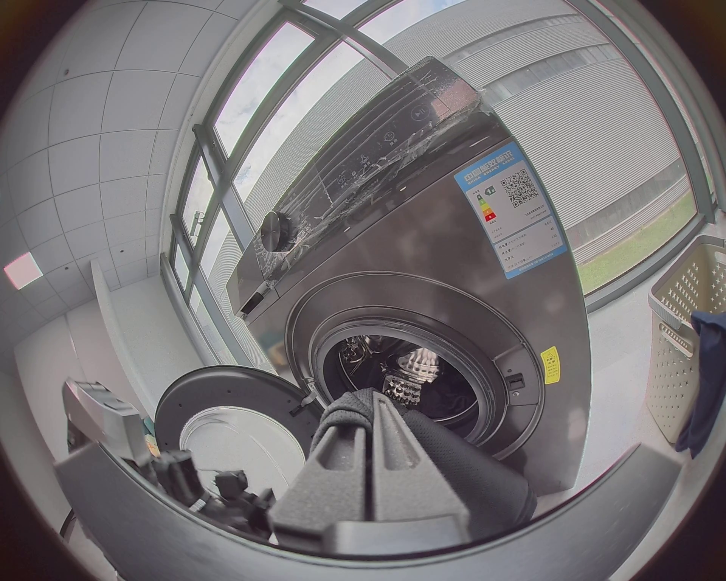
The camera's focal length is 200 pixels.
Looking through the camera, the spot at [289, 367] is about 41 cm away.
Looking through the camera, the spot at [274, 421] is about 35 cm away.
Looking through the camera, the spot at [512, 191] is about 14 cm away.
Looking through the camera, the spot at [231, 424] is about 29 cm away.
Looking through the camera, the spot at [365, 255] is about 22 cm away.
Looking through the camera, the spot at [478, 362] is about 21 cm away.
